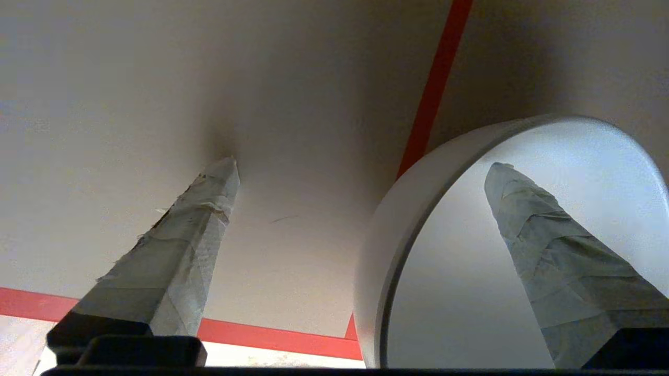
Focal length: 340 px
In three-dimensional space, how far apart are pixel 81,227 and pixel 351,118 (inches)? Tell me briefly.
~3.6 in
From the camera's point of view, is pixel 344,69 or pixel 555,84 farther away? Answer in a sentence.
Pixel 555,84 is farther.
Estimate the true distance between pixel 344,69 and pixel 555,84. Give it in inches. Tell me briefly.
roughly 3.8 in
Tell me the distance from the viewpoint to pixel 252,55. Give it in inches. Answer in a sentence.
It's about 4.3 in away.
Tell me the distance between the camera and pixel 81,227. Give it in inches. Answer in a sentence.
It's about 4.0 in away.
